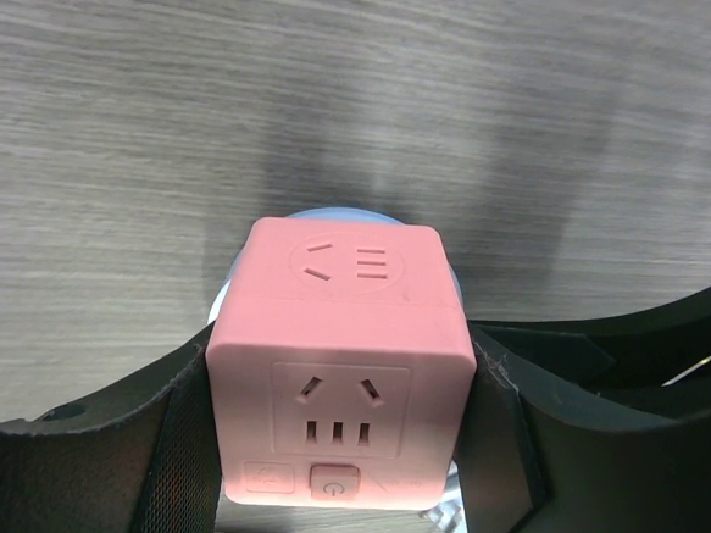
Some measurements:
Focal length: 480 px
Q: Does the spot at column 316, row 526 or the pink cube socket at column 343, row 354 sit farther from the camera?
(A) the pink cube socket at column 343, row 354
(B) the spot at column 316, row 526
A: B
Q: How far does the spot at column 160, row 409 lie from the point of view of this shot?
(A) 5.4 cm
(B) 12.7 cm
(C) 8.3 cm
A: C
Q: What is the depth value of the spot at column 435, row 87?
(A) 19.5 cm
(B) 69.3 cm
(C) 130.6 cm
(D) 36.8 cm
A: A
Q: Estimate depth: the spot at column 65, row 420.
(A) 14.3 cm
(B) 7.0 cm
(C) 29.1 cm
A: B
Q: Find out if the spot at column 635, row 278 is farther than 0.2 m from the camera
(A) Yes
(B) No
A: A
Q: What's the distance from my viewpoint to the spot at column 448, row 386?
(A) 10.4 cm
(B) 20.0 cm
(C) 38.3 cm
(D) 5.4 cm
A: A
